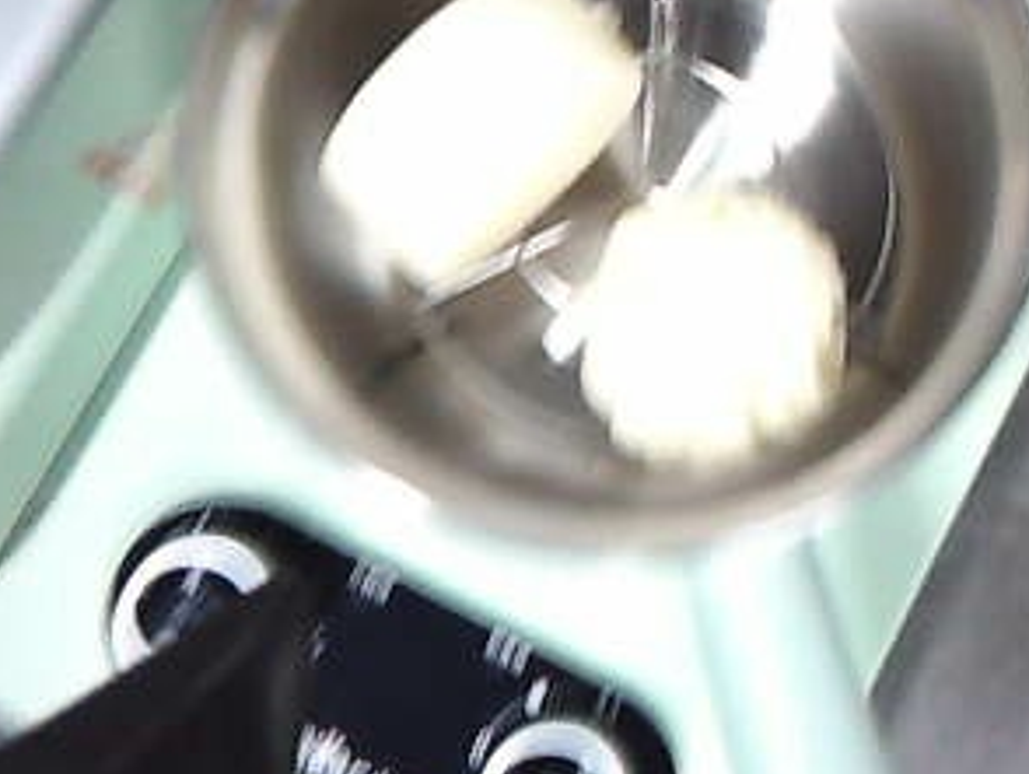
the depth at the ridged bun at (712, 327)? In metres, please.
0.30 m

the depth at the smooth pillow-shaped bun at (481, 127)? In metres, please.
0.29 m

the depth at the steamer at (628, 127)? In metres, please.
0.31 m

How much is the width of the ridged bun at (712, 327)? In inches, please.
2 in

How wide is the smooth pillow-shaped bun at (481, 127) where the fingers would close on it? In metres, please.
0.04 m

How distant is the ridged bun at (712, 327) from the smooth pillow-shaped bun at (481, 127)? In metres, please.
0.06 m

